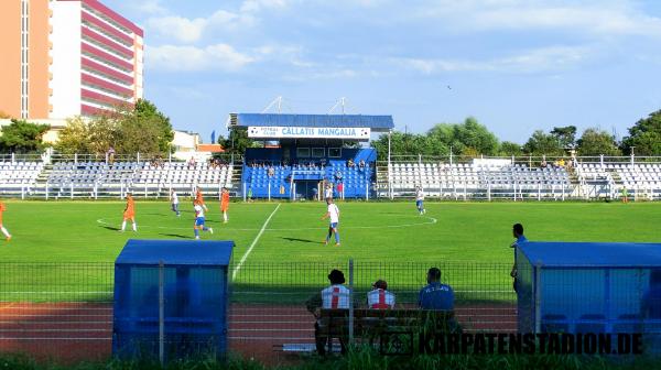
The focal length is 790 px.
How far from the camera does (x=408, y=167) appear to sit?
218ft

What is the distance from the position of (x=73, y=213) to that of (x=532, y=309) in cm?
3612

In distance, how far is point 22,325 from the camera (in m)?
13.4

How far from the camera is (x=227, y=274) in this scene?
10.7m

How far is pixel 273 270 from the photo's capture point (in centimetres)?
2023

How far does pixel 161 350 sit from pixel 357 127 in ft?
172

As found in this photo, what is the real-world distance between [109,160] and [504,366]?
198 feet

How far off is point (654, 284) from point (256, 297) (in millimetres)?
8057

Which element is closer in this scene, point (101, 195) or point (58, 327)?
point (58, 327)

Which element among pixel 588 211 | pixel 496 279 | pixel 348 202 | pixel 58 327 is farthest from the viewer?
pixel 348 202

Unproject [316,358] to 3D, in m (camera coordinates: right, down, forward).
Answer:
(-0.19, 2.42, 11.00)

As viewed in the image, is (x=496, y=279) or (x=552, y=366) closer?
(x=552, y=366)

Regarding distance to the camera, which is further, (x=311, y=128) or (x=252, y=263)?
(x=311, y=128)

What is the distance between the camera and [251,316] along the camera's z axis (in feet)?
46.7

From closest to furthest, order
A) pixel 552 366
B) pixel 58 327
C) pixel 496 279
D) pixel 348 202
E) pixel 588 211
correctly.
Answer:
pixel 552 366, pixel 58 327, pixel 496 279, pixel 588 211, pixel 348 202

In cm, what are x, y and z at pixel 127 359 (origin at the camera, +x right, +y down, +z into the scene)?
(-274, 235, 1059)

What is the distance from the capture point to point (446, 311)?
10.8m

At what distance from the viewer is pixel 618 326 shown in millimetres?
10750

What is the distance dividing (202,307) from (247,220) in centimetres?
2690

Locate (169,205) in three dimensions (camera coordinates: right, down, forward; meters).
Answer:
(-10.81, 1.37, 52.72)

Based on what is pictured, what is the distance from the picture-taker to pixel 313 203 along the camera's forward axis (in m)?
56.9

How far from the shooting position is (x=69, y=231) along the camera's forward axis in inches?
1213

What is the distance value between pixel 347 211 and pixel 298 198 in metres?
17.6
